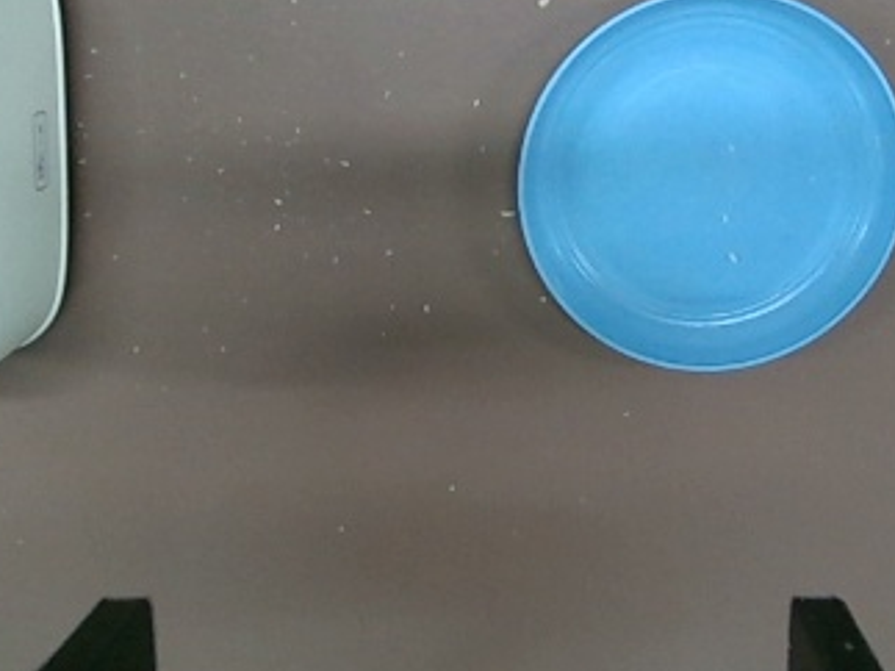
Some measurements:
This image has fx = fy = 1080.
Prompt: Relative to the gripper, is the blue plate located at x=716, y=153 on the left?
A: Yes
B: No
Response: B: No

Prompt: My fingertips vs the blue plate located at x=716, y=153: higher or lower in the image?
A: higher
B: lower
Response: B: lower

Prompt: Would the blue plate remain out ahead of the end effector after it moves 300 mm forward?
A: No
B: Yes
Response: B: Yes

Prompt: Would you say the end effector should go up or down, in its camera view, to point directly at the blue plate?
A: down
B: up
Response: B: up

